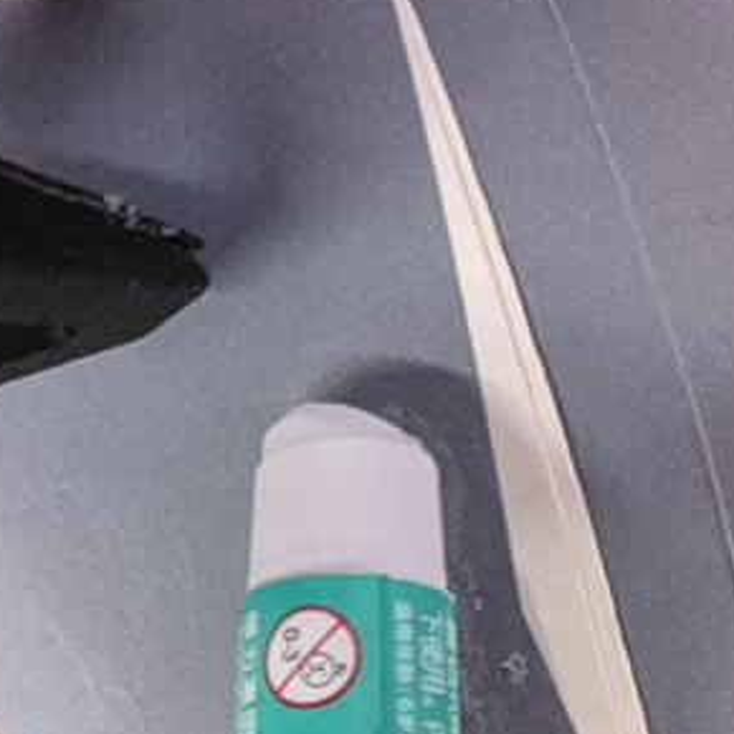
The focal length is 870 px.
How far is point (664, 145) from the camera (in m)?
0.100
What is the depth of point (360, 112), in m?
0.105
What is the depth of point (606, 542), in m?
0.104
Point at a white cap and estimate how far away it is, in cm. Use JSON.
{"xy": [348, 487], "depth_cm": 8.7}
